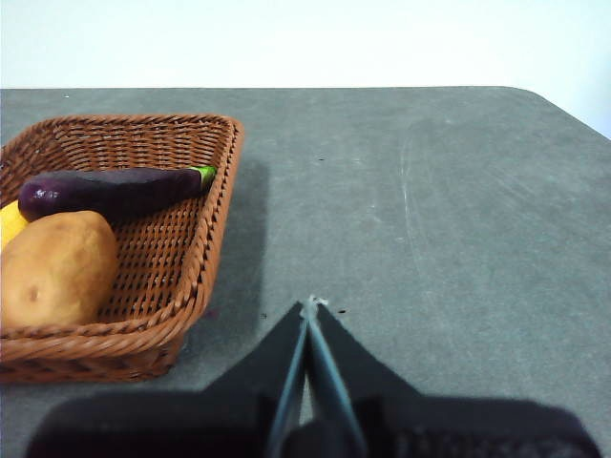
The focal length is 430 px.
Q: If I'm looking through this camera, how far away is the potato @ (57, 270) (cm)?
A: 22.8 centimeters
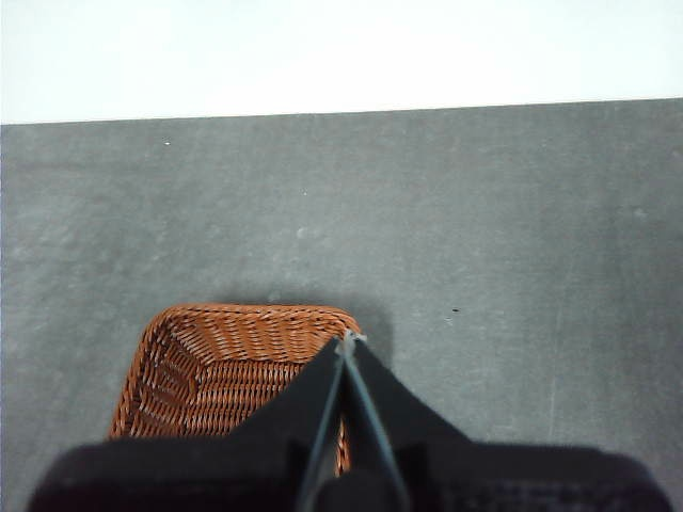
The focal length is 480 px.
Q: If I'm looking through this camera, how far away is the point at (530, 256) (cm)?
A: 48.8 centimeters
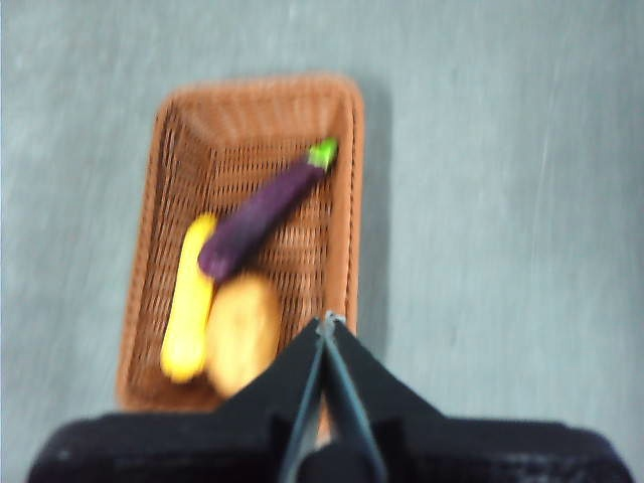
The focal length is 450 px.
Q: If I'm looking through this camera, how far away is the basket @ (341, 201) (cm)?
A: 39.0 centimeters
